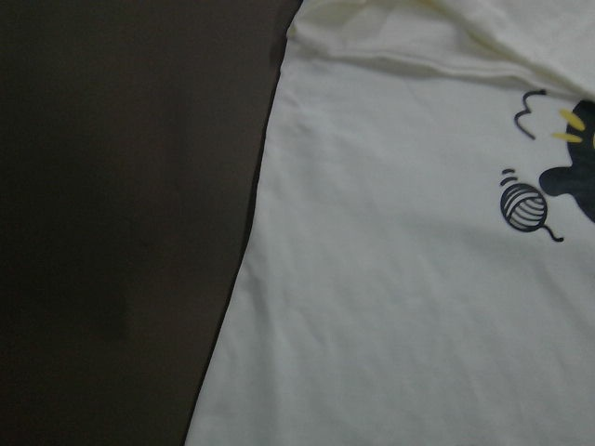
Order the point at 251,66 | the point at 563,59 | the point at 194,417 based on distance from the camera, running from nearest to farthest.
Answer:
1. the point at 194,417
2. the point at 251,66
3. the point at 563,59

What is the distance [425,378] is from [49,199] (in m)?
0.221

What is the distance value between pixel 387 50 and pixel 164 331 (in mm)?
203

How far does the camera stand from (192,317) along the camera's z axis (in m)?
0.224

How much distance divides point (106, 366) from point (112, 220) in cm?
7.3

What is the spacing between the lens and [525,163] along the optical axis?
0.881ft

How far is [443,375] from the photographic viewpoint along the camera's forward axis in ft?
0.800

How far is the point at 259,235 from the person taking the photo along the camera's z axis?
234 millimetres

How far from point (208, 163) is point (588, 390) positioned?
263 mm

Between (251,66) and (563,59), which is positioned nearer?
(251,66)

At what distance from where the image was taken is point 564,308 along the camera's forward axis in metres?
0.264

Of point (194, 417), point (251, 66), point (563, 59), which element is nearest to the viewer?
point (194, 417)

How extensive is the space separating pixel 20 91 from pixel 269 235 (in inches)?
5.77

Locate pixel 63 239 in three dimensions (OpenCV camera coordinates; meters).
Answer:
(-0.117, 0.007, 0.216)

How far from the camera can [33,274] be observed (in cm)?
21.2

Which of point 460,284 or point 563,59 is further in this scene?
point 563,59

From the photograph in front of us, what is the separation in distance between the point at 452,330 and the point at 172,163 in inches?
7.16

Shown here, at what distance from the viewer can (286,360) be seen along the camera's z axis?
23.1cm

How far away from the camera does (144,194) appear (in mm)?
225

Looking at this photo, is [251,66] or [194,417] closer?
[194,417]

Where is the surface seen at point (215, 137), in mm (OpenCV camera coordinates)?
(-45, -48, 235)

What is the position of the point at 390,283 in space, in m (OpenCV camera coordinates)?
(0.052, 0.033, 0.245)

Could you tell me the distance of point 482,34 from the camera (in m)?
0.267
